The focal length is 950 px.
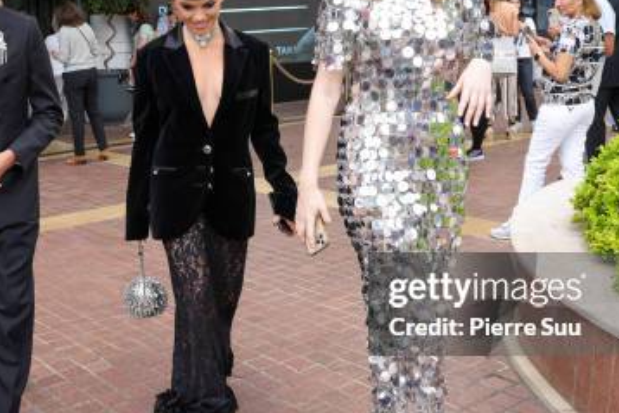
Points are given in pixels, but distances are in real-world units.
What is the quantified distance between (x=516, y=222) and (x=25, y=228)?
2664 mm

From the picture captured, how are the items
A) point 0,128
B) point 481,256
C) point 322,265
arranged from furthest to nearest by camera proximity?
1. point 322,265
2. point 481,256
3. point 0,128

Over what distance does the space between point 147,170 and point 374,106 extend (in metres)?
1.00

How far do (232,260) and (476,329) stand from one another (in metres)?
1.61

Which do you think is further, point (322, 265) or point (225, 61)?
point (322, 265)

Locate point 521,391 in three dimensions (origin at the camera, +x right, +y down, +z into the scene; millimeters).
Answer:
(962, 841, 4375)

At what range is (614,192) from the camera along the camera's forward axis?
433 centimetres

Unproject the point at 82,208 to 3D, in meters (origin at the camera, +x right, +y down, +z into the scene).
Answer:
(-2.07, 0.02, 8.57)

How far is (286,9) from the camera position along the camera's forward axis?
15806mm

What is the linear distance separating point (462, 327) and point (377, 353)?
4.41 feet

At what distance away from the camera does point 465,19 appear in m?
3.11

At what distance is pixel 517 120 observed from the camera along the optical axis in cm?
1240

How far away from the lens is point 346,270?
6400 mm

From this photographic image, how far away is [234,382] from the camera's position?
4.52m

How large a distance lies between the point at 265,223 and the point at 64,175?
132 inches

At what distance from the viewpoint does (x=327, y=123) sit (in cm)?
319

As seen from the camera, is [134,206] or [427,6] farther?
[134,206]

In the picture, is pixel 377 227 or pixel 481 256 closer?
pixel 377 227

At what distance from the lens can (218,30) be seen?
357cm

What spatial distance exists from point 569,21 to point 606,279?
2926mm

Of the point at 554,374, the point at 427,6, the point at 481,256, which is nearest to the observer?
the point at 427,6

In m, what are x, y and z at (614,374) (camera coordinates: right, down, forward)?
(1.18, 0.65, 3.74)

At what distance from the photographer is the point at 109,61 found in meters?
14.1
